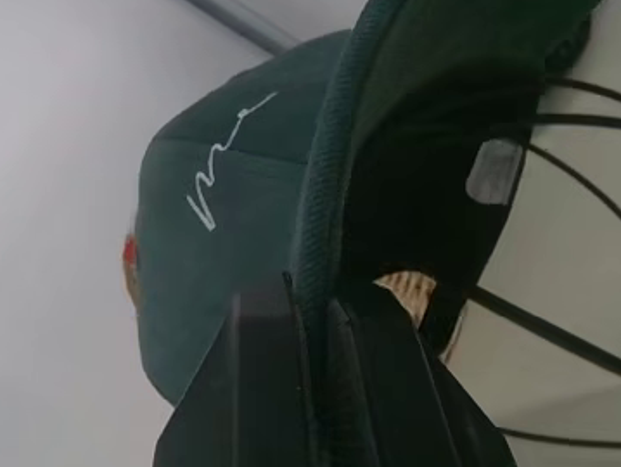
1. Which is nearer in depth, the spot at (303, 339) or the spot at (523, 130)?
the spot at (303, 339)
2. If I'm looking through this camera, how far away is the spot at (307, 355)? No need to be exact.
around 8 cm
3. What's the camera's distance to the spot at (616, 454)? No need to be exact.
around 34 cm
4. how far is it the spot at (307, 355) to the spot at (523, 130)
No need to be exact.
around 12 cm
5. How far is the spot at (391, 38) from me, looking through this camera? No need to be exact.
around 9 cm
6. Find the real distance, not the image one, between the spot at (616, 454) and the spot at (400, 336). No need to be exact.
around 31 cm
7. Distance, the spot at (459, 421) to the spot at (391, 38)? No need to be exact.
around 5 cm
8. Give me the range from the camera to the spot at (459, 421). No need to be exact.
around 7 cm
